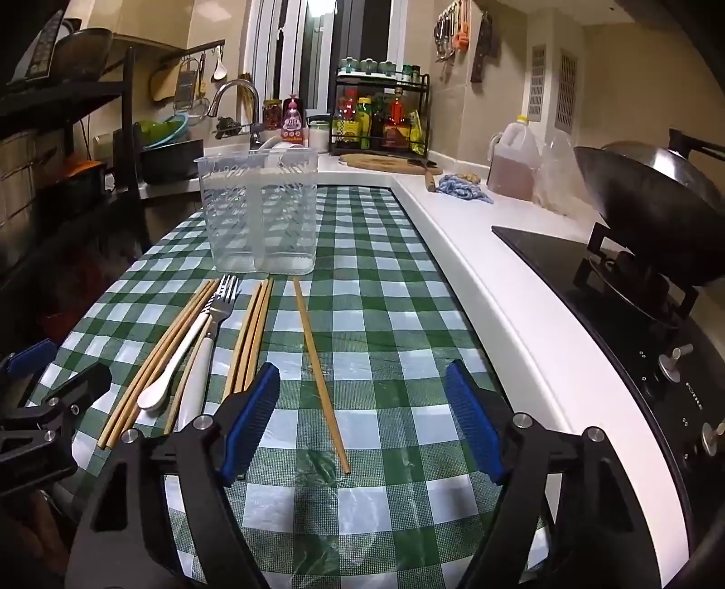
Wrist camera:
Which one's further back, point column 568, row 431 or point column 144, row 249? Point column 144, row 249 is deeper.
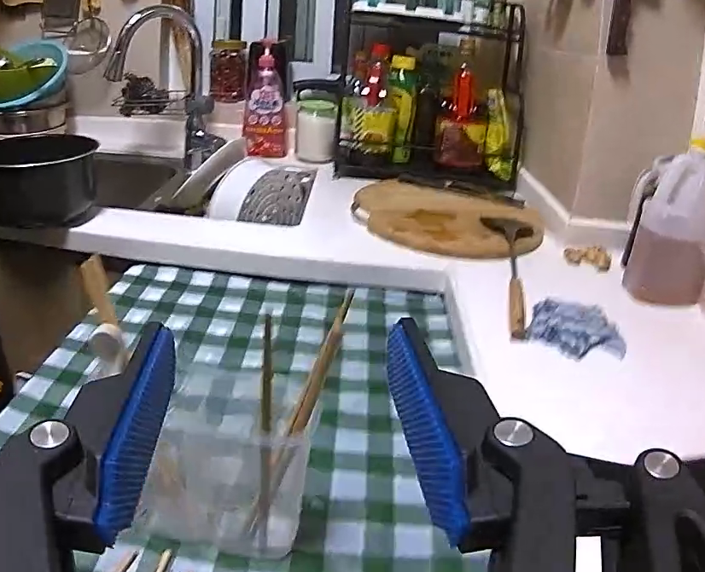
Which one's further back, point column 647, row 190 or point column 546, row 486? Point column 647, row 190 is deeper.
